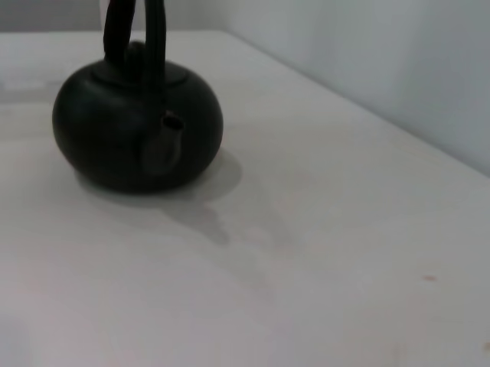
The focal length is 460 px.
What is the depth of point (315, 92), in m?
0.603
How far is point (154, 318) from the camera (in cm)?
25.6
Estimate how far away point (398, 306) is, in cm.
28.1
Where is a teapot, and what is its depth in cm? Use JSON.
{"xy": [138, 122], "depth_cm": 31.5}
